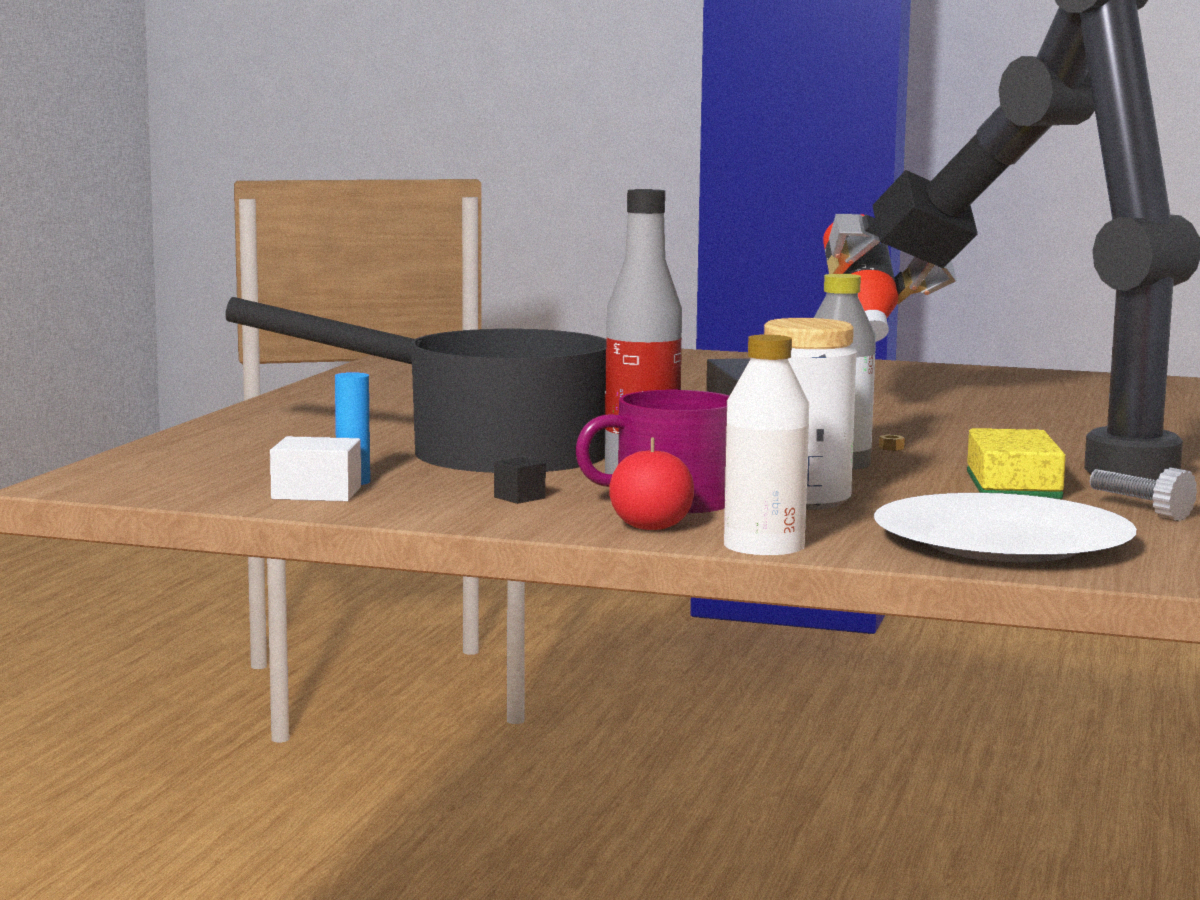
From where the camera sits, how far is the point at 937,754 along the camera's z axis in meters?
3.063

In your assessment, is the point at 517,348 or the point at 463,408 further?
the point at 517,348

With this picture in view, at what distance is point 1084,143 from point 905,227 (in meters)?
2.158

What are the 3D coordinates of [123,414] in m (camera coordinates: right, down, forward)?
(-1.213, -0.090, 4.992)

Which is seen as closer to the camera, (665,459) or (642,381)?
(665,459)

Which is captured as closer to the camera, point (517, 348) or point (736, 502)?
point (736, 502)

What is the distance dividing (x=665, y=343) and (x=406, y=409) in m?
0.410

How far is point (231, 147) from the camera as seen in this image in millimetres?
4834

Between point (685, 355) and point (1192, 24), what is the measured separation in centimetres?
186.0

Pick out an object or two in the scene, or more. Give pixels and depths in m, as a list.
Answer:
- bolt [1162,492]: 1.448 m
- plate [1005,526]: 1.421 m

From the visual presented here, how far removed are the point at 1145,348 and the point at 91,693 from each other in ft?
7.272

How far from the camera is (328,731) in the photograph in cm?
313.5

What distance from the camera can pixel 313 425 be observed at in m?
1.789

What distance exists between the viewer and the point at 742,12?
3.534 m

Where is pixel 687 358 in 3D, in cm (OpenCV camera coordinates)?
(9.8, -10.3, 219.8)

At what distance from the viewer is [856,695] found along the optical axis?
3339mm

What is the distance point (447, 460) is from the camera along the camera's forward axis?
161.3 cm

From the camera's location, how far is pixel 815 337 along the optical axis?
4.769 ft
